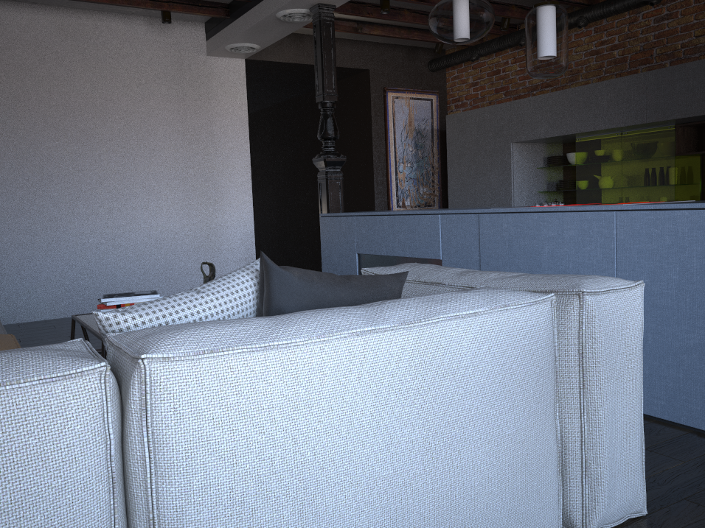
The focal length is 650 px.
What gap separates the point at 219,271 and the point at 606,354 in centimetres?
530

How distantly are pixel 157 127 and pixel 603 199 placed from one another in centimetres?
414

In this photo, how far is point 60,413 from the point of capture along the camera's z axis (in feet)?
3.34

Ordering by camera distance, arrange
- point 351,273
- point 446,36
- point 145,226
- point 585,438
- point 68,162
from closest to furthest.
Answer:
point 585,438, point 446,36, point 351,273, point 68,162, point 145,226

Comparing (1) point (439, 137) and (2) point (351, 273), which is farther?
(1) point (439, 137)

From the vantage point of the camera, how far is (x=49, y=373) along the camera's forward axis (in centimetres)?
103

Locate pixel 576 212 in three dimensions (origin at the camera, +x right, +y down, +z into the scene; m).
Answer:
(0.95, -0.22, 2.80)

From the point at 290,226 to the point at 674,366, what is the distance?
7312 mm

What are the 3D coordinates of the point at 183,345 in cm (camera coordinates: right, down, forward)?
(-30, 14, 115)

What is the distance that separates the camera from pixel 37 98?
18.5ft

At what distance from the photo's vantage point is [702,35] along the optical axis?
5290mm

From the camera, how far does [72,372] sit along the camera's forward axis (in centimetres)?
104

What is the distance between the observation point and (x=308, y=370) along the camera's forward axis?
1.25 m

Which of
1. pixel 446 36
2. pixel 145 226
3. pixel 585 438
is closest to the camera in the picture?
pixel 585 438

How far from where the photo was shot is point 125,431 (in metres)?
1.12

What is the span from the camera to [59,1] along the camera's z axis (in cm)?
555

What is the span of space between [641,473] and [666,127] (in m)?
4.19

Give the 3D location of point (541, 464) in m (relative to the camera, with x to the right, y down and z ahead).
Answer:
(0.45, 0.48, 1.57)

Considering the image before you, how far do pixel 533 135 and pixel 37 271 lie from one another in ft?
15.0

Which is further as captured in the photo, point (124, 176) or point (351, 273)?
point (124, 176)

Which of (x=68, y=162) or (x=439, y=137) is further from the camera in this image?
(x=439, y=137)

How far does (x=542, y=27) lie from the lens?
3029 mm

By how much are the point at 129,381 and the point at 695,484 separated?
1.73 meters
